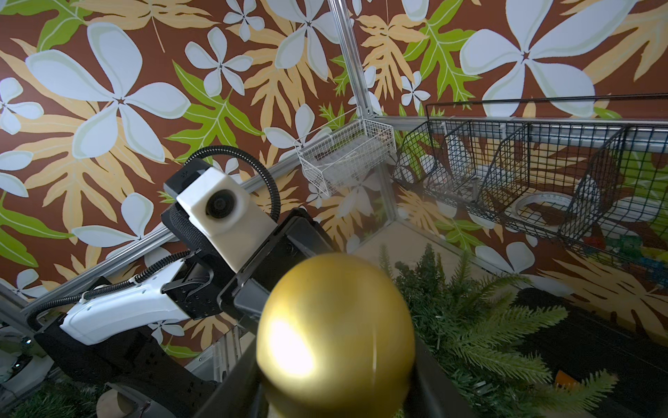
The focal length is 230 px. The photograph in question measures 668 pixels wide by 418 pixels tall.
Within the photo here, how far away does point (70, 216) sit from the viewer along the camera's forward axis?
20.98 inches

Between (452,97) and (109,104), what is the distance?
754 mm

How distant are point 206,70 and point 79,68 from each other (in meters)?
0.232

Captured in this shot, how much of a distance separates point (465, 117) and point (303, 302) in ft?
1.901

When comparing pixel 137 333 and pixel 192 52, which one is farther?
pixel 192 52

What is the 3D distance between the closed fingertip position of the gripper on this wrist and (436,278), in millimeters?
209

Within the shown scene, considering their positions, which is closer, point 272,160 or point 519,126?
point 519,126

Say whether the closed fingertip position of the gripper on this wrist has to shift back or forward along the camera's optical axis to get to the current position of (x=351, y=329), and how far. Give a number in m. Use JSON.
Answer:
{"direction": "back", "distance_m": 0.026}

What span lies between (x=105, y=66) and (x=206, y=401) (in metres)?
0.695

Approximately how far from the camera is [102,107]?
0.504 metres

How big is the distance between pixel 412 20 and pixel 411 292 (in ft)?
1.778

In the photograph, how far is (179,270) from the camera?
295mm

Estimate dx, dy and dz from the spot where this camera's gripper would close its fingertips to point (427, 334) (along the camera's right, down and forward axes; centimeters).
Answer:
(10.2, 7.6, 15.7)

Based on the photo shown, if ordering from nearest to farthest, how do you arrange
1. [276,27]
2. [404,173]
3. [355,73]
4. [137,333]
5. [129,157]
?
[137,333], [129,157], [276,27], [355,73], [404,173]

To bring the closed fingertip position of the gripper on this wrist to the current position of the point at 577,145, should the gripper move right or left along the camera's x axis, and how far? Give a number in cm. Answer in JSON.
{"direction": "right", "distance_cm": 37.2}

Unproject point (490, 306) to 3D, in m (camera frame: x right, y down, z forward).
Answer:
(0.166, 0.097, 0.247)

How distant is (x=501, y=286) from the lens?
261mm

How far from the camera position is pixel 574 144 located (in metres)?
0.358

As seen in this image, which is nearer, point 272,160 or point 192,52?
point 192,52

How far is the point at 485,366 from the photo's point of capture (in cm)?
24.4

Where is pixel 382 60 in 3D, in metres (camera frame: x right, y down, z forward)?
(0.139, -0.379, 0.646)

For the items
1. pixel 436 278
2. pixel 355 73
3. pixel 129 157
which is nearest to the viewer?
pixel 436 278

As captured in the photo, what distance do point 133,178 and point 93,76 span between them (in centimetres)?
20.6

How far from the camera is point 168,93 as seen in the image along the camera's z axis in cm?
55.1

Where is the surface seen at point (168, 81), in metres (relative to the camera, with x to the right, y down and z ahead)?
(-0.382, -0.274, 0.543)

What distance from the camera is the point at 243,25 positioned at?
0.583m

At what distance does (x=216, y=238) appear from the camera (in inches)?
6.30
